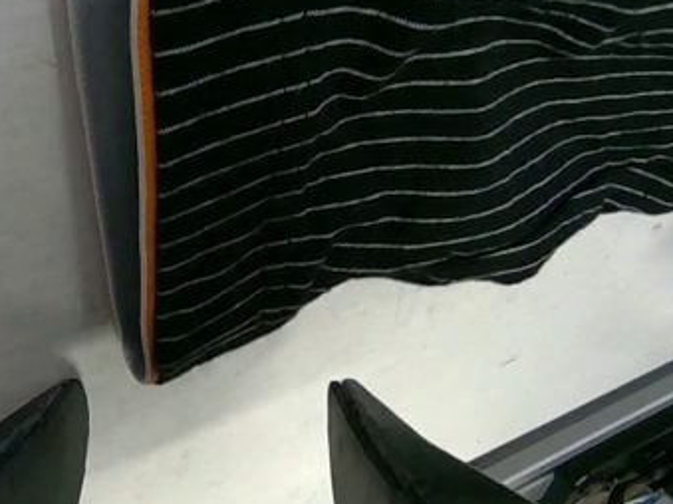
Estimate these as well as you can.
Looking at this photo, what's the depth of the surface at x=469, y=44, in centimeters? 14.2 centimeters
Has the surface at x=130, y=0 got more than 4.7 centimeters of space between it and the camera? yep
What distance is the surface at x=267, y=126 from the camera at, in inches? 4.8 inches
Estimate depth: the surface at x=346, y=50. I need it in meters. 0.125 meters
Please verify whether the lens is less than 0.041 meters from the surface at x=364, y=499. nope
